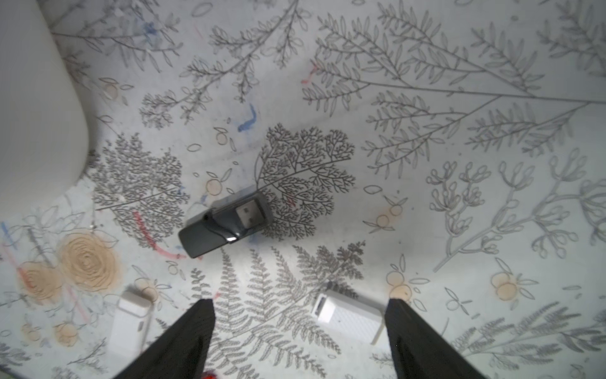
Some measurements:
Q1. What lateral offset separates the dark flash drive located at (226, 224) from the gripper's fingertips?
A) 1.6 in left
B) 1.6 in right
A1. A) 1.6 in left

Q2. The dark flash drive located at (226, 224) is how far from the camera?
A) 2.9 in
B) 4.5 in
A2. B) 4.5 in

Q3. Sideways distance, fingertips to the white flash drive located at (347, 319)?
A) 1.1 in right
B) 1.1 in left
A3. A) 1.1 in right

